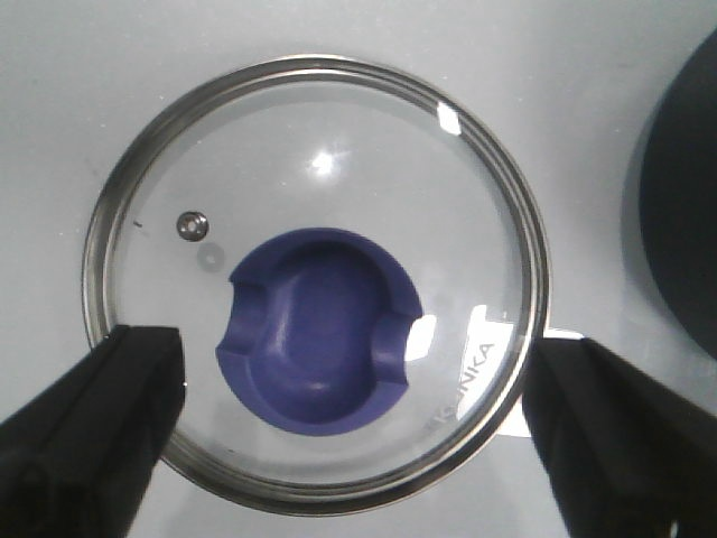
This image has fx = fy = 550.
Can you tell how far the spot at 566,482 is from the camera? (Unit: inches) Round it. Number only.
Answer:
3
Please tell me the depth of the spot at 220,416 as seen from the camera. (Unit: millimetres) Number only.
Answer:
220
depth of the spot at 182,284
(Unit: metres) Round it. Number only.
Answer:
0.21
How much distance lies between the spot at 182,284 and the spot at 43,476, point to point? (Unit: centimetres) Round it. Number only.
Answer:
15
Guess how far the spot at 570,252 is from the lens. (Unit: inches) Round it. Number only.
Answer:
9
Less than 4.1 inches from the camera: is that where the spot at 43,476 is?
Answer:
yes
